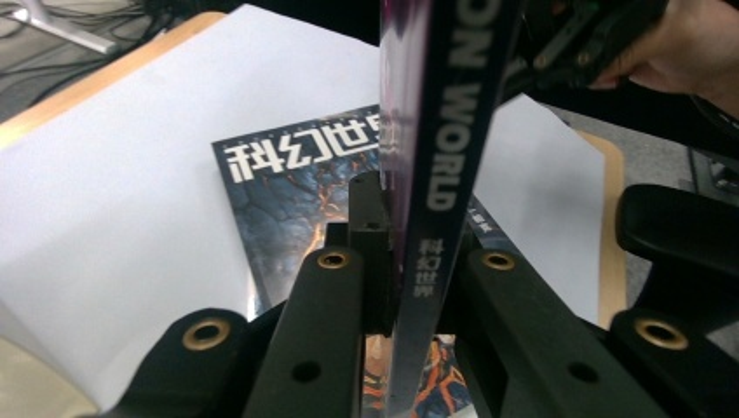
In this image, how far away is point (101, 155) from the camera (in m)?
0.332

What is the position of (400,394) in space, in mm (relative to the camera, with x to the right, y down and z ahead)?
(8, 46, 93)

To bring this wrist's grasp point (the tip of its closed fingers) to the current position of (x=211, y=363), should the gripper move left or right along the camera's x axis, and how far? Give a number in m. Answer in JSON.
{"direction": "left", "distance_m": 0.033}

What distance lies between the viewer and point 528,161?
1.252 ft

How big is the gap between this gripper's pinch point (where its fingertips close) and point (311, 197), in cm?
18.9

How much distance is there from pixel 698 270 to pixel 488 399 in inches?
14.38

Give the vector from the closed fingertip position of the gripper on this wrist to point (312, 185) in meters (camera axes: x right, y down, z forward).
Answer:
(-0.054, -0.025, 0.188)

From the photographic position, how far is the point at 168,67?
424mm

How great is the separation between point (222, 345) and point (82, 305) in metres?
0.258

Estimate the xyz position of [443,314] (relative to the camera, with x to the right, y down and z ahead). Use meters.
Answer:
(0.017, 0.024, 0.085)

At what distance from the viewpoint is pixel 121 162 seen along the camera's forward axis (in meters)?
0.329

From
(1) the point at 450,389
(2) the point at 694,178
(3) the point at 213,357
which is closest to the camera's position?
(3) the point at 213,357

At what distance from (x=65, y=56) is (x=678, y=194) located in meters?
1.965

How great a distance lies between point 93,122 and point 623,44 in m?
0.436

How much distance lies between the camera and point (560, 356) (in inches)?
2.05

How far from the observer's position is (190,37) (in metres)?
0.496

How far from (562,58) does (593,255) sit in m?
0.173

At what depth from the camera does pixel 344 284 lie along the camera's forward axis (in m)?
0.070

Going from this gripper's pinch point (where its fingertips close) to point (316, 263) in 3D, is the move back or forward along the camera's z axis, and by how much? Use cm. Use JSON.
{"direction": "back", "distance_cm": 3.6}

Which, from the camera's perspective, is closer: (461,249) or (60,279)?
(461,249)

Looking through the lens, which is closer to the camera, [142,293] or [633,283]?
[142,293]

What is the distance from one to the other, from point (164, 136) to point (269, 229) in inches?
6.61

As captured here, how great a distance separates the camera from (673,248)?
32.6 centimetres

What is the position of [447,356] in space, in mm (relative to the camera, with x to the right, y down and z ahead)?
(48, 89, 226)

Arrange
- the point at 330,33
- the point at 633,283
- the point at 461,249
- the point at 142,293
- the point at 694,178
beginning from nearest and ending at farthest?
the point at 461,249 → the point at 142,293 → the point at 330,33 → the point at 633,283 → the point at 694,178

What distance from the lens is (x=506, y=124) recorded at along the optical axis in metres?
0.415

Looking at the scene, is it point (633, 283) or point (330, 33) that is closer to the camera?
point (330, 33)
